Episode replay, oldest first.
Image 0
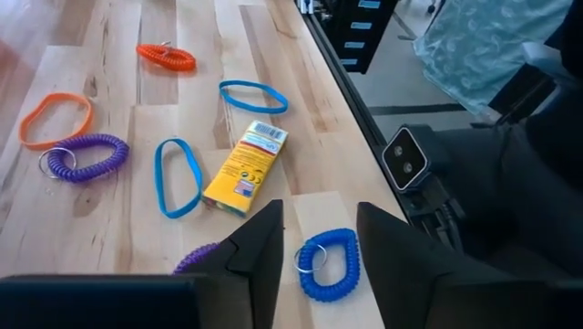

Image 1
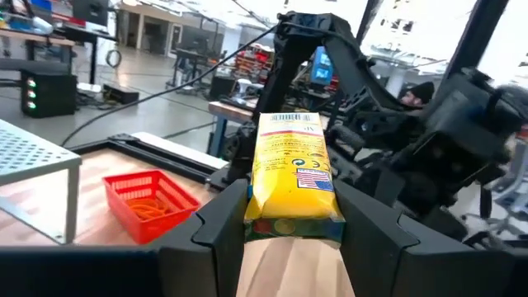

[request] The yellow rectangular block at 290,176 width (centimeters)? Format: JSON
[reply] {"estimate_cm": 3.0}
